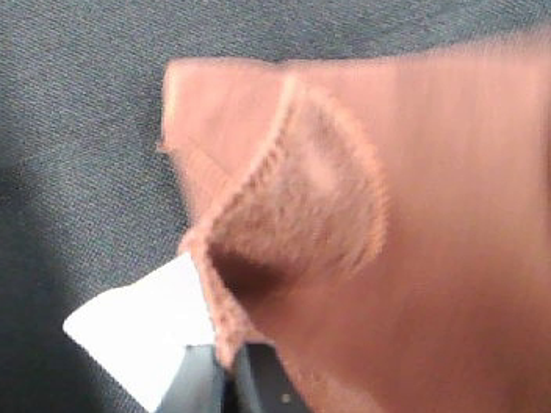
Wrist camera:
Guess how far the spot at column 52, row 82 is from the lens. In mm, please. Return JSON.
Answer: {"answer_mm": 346}
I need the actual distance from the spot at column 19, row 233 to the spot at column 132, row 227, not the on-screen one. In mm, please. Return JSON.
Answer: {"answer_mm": 50}
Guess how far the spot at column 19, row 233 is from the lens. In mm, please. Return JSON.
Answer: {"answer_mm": 326}
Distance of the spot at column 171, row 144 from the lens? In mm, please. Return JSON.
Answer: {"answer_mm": 326}
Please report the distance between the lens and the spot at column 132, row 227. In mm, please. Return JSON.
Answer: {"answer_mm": 322}
